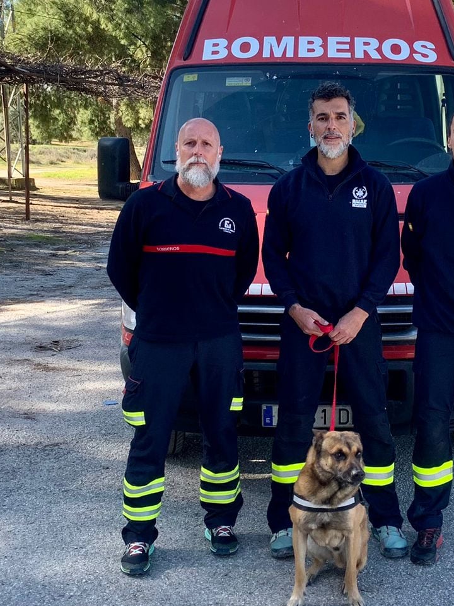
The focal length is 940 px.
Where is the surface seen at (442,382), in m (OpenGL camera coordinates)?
(0.94, -0.35, -4.02)

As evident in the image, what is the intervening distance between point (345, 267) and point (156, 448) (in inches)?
43.7

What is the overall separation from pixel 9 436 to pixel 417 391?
2897 mm

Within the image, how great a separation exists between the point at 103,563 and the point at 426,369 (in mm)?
1617

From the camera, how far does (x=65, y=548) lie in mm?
4305

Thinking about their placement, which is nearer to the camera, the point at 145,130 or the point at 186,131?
the point at 186,131

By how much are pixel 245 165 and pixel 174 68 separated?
2.86ft

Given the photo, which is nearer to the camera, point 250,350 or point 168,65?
point 250,350

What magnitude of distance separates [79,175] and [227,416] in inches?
1446

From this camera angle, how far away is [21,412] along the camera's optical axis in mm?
6480

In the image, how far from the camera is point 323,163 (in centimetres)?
400

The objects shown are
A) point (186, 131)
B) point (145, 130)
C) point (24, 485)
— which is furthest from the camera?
point (145, 130)

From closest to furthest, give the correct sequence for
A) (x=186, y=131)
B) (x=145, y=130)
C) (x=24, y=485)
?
(x=186, y=131)
(x=24, y=485)
(x=145, y=130)

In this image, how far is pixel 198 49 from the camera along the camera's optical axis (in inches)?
222

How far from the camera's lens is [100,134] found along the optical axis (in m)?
35.3

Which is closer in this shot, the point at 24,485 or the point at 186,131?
the point at 186,131

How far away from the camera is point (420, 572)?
13.1ft

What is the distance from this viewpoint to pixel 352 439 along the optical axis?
365cm

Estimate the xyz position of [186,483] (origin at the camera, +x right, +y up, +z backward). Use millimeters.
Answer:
(-213, -977, -5191)

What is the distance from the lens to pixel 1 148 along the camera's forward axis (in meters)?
45.5

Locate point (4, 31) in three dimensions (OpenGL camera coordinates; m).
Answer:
(-5.86, 7.21, -25.27)

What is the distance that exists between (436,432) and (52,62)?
47.1 ft

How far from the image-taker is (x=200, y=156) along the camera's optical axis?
3902 mm
